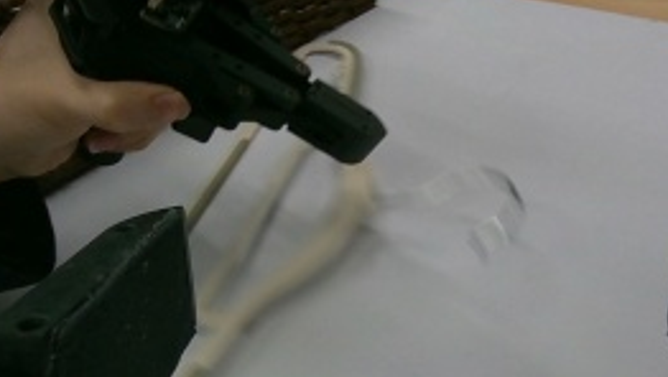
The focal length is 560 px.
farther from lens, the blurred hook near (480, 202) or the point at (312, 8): point at (312, 8)
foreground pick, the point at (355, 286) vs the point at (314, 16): point at (355, 286)
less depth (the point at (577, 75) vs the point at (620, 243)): point at (620, 243)
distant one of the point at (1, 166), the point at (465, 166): point at (465, 166)
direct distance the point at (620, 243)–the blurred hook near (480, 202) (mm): 73
